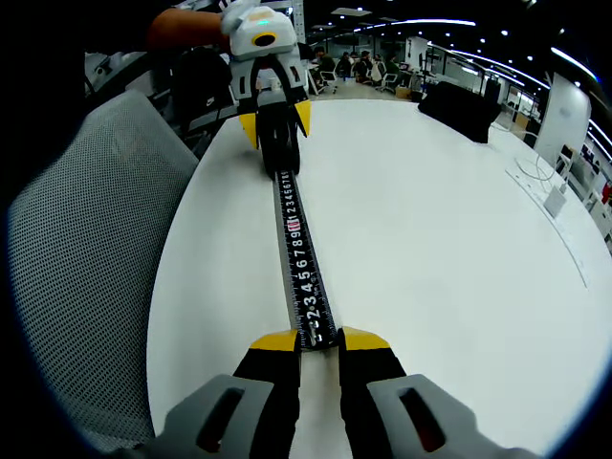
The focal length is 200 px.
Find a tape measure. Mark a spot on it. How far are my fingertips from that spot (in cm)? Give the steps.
Where the fingertips would meet: at (320, 327), depth ≈ 12.5 cm
Tape measure: at (304, 287), depth ≈ 13.8 cm
Ahead = object depth - fingertip depth = 13.8 - 12.5 = 1.3 cm
Right of the fingertips ≈ -1.1 cm
Down from the fingertips ≈ -2.6 cm
Distance = √(ahead² + right² + down²) = √(1.3² + (-1.1)² + (-2.6)²) = 3.1 cm
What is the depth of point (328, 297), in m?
0.142
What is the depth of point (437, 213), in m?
0.190
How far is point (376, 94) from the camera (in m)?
3.355
